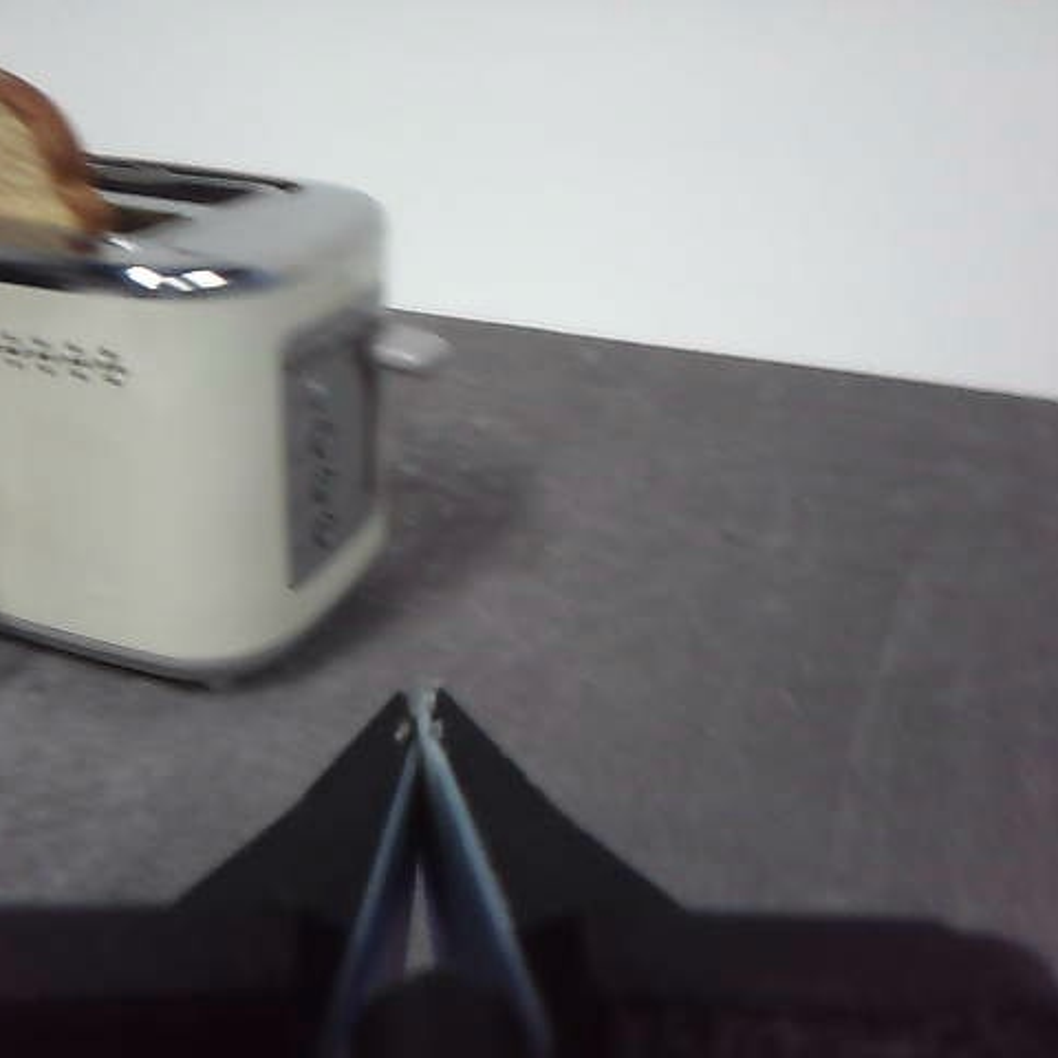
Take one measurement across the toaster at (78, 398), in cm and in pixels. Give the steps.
Real span ≈ 21.6 cm
Endpoints: (46, 639), (111, 156)
Apparent span = sqrt((111 - 46)^2 + (639 - 156)^2) = 487 px
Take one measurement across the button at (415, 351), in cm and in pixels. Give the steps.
Real span ≈ 2.7 cm
Endpoints: (378, 341), (444, 360)
Apparent span = sqrt((444 - 378)^2 + (360 - 341)^2) = 69 px
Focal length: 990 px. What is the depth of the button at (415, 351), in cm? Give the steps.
Distance = focal length * real span / apparent span = 990 * 2.7 / 69 = 38.7 cm
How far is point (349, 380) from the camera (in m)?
0.397
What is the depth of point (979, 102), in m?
0.636
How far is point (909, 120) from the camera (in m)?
0.654
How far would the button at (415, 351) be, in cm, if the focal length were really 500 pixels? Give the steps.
Distance = focal length * real span / apparent span = 500 * 2.7 / 69 = 19.6 cm
